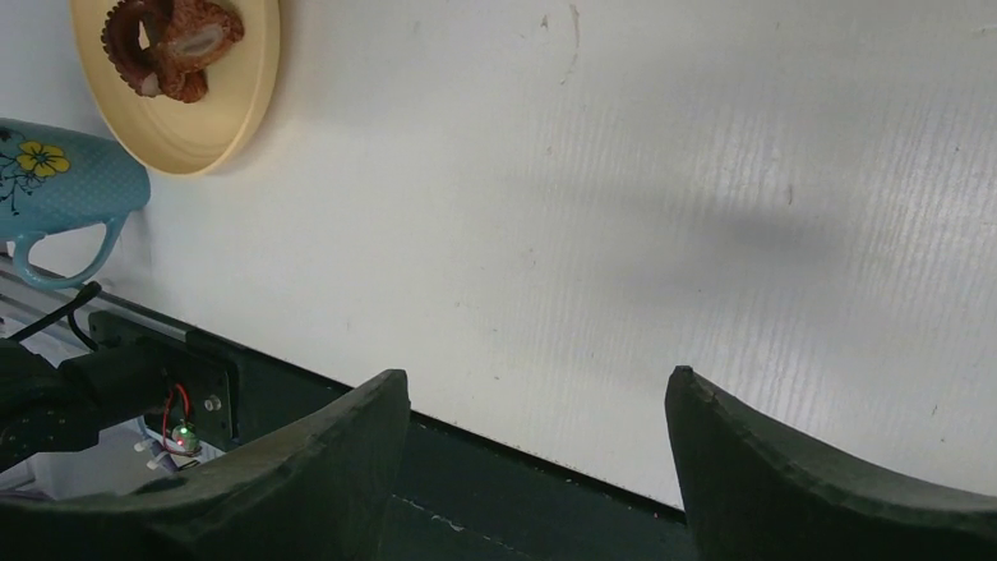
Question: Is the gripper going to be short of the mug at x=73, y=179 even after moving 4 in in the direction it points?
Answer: yes

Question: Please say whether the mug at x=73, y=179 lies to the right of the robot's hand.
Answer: no

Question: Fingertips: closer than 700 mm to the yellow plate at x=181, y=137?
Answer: yes

